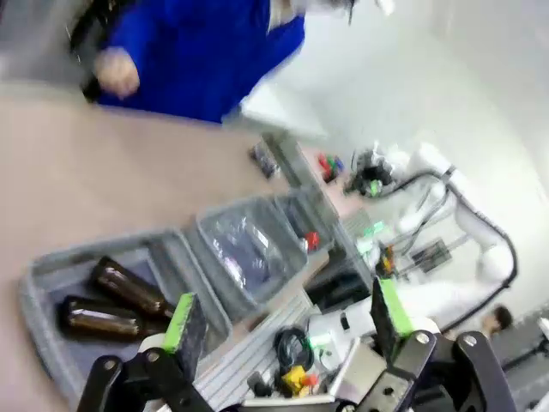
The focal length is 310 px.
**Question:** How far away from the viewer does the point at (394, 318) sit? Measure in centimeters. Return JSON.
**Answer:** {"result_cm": 10.6}

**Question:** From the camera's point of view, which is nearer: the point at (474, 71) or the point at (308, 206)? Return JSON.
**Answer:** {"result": "point at (308, 206)"}

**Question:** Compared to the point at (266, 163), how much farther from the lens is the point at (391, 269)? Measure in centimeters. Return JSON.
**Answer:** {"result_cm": 122.6}

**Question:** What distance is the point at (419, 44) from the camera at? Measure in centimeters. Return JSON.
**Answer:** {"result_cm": 295.3}

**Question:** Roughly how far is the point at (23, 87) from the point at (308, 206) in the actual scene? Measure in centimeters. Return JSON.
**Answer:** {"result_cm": 162.7}

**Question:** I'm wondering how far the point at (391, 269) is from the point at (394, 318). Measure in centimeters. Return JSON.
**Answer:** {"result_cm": 241.9}

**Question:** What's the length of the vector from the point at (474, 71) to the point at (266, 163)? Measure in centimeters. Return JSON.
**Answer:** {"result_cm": 303.5}

